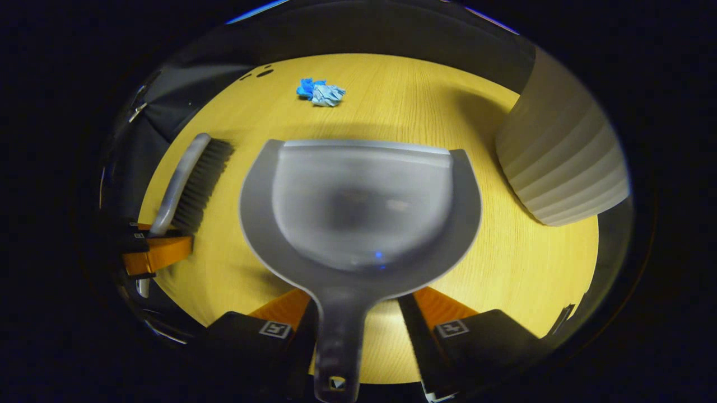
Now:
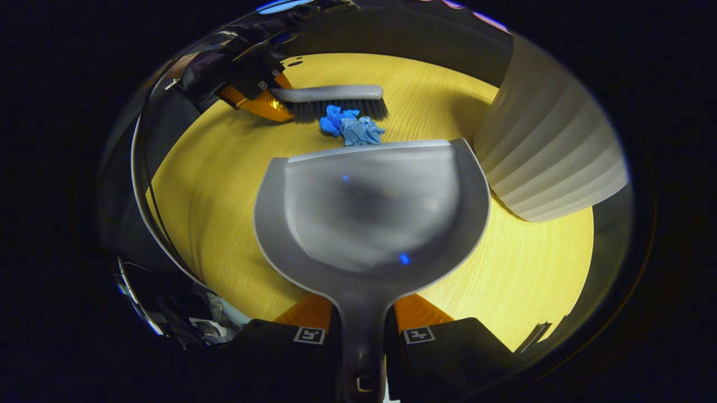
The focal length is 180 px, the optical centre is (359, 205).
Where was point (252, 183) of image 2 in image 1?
hidden
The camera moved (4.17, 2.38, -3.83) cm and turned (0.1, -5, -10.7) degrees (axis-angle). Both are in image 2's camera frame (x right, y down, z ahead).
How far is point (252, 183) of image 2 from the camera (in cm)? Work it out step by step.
Same point in image 1: hidden, so can't triangulate
Depth by eye ≈ 20.7 cm
